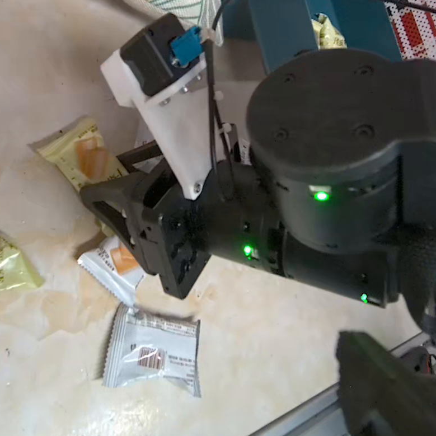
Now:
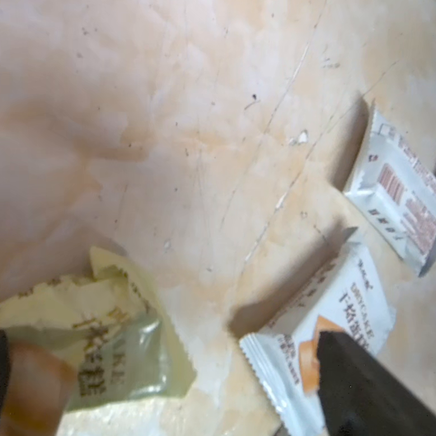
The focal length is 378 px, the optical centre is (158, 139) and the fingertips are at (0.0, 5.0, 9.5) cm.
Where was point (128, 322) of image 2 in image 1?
[2, 255]
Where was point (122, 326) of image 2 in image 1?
out of view
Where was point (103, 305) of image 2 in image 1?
out of view
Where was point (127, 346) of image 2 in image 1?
[2, 263]
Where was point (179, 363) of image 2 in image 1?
[34, 269]
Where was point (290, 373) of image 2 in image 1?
[107, 265]
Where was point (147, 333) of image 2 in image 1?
[13, 258]
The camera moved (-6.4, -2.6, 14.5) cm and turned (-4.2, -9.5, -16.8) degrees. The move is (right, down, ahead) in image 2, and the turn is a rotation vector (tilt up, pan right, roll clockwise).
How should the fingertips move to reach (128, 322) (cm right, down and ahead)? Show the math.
Same point in image 1: (2, 255)
Lens distortion: small
With the camera's turn undone = (2, 255) rotated by (4.2, 9.5, 16.8) degrees = (52, 183)
Shift in y = 183 - 322 = -139 px
Pixels from centre = 183 - 139 = 44 px
Depth = (focal length × move down - pixels from centre × move ahead) / shift = (378 × (-2.6) - 44 × 14.5) / (-139) = (-982.8 - 638) / (-139) = -1620.8 / (-139) = 11.7 cm
Right of the camera ≈ -0.9 cm
Down from the camera ≈ 5.3 cm
Offset = (right, down, depth) - fingertips = (-0.9, 5.3, 11.7) - (0.0, 5.0, 9.5) = (-0.9, 0.3, 2.2) cm
Between the fingers? no
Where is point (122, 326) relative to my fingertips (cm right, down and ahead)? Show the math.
Same point in image 1: out of view, so can't triangulate
Estimated depth ≈ 10.7 cm
Right of the camera ≈ -1.0 cm
Down from the camera ≈ 5.0 cm
Offset = (right, down, depth) - fingertips = (-1.0, 5.0, 10.7) - (0.0, 5.0, 9.5) = (-1.0, 0.0, 1.2) cm
Between the fingers? maybe
